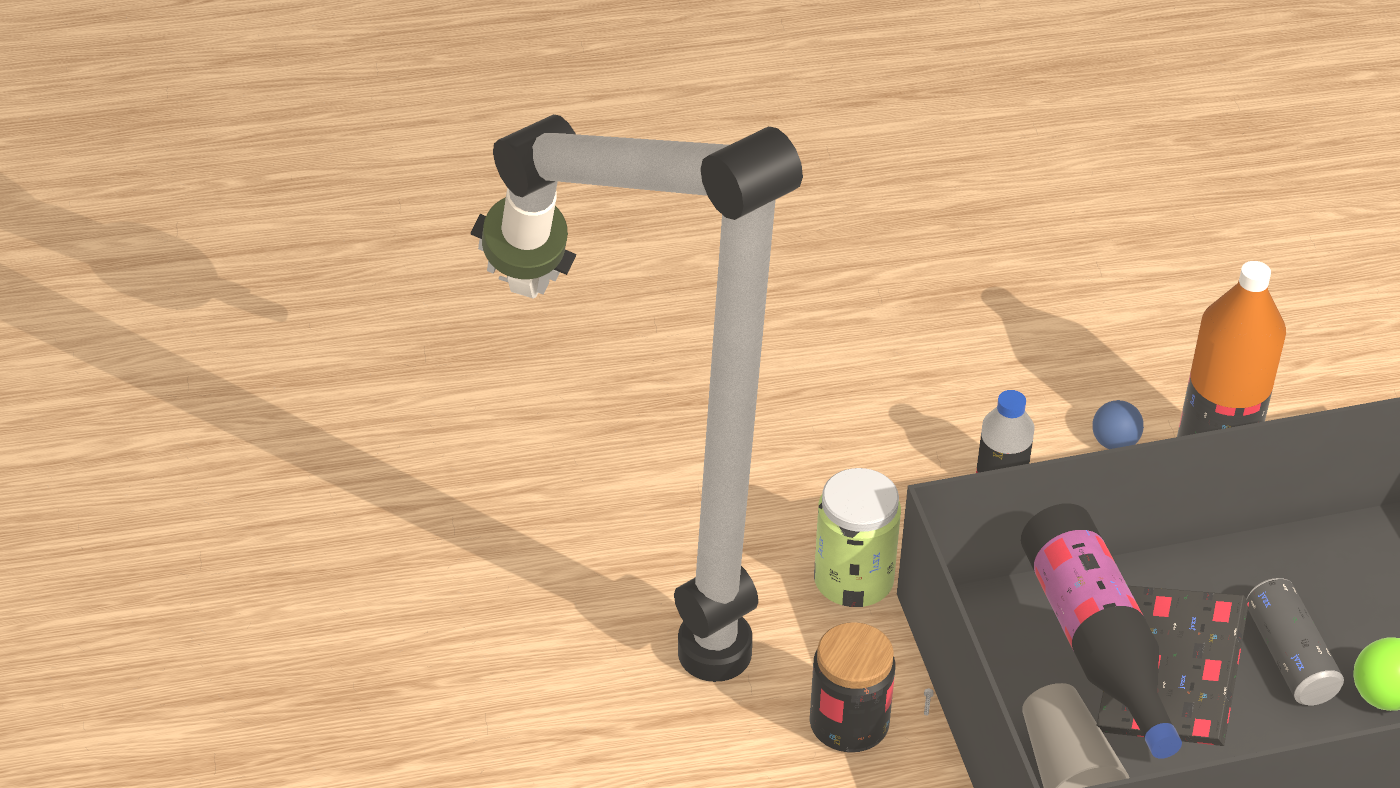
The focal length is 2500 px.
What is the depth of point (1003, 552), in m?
2.640
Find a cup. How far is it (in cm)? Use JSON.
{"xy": [1068, 740], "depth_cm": 242.1}
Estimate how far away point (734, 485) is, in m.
2.364
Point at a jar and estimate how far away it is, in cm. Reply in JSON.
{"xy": [852, 687], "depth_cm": 243.1}
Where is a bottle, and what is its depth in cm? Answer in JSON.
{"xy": [1006, 434], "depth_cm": 267.8}
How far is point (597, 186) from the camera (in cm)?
311.8
